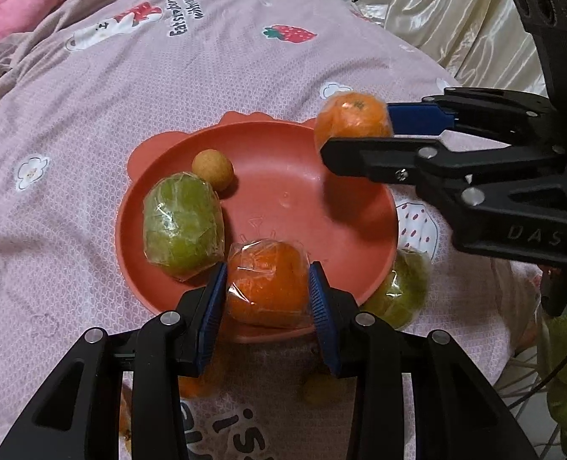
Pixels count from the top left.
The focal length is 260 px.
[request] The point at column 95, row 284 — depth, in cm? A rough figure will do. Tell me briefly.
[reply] It's 11 centimeters away.
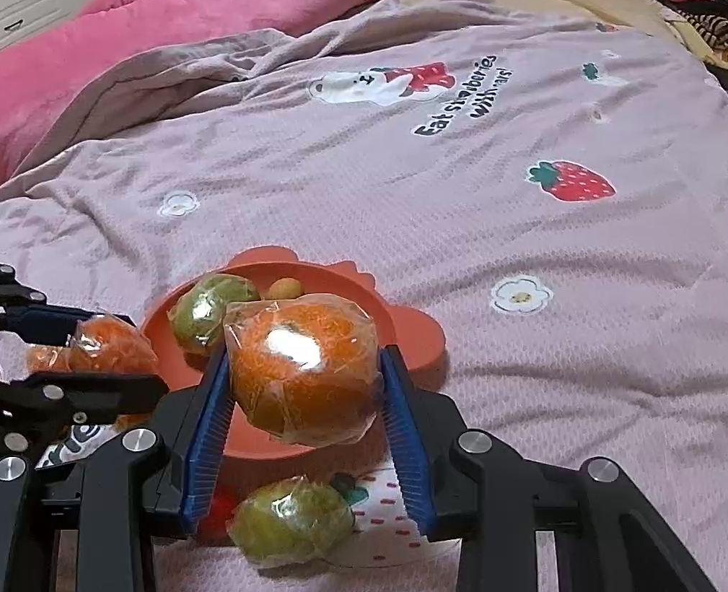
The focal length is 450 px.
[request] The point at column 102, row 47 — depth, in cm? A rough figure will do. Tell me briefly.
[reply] It's 45 centimeters away.
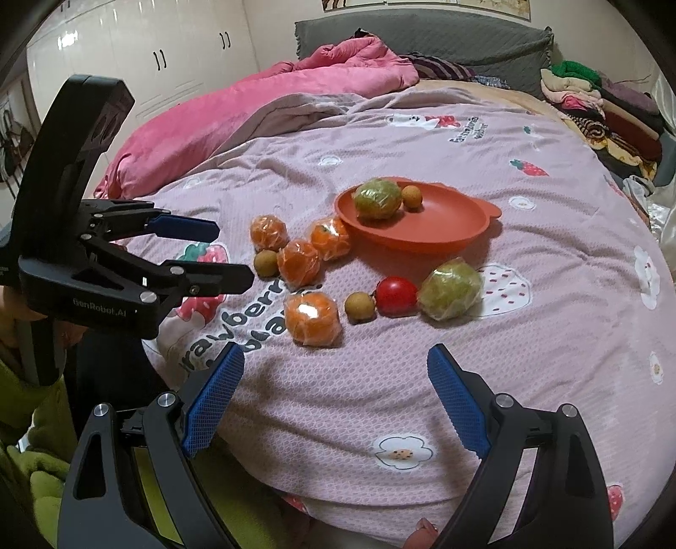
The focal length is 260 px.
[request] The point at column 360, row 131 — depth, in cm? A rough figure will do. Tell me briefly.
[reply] It's 43 centimeters away.
